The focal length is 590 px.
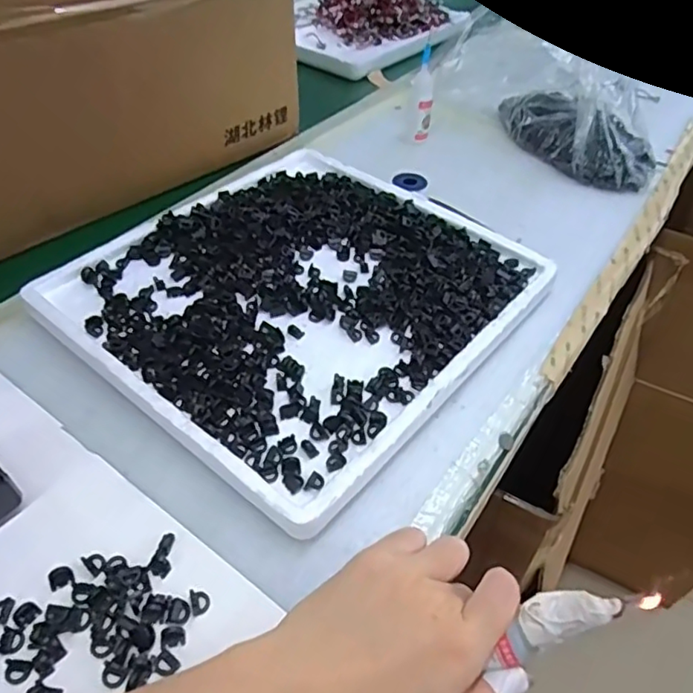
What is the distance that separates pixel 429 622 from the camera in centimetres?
23.9

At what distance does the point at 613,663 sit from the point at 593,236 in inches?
25.19

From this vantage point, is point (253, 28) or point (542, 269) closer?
point (542, 269)

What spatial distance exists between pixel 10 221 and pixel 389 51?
0.511m

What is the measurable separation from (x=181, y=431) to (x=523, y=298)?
237mm

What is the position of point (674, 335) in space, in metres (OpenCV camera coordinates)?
(0.376, -0.012, 0.677)

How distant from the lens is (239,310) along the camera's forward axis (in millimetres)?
378

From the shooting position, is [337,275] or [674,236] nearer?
[337,275]

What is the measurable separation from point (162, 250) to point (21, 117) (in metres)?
0.127

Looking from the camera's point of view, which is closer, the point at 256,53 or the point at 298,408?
the point at 298,408

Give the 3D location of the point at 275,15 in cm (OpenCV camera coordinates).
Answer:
(-6.1, -28.2, 50.4)

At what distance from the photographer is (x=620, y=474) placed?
879mm

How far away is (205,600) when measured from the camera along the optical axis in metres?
0.266

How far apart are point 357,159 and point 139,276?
0.257m

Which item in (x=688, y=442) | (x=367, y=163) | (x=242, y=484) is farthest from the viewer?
(x=688, y=442)

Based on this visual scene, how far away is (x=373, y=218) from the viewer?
1.484ft

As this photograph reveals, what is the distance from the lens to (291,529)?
0.283m

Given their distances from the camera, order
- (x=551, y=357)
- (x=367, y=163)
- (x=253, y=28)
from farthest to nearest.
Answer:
1. (x=367, y=163)
2. (x=253, y=28)
3. (x=551, y=357)

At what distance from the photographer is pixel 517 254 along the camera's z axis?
1.426 ft

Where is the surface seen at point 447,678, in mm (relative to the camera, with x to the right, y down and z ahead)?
(40, 131, 232)

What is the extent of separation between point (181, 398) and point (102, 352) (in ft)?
0.199

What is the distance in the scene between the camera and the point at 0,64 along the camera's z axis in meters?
0.368

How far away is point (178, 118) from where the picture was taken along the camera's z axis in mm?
494
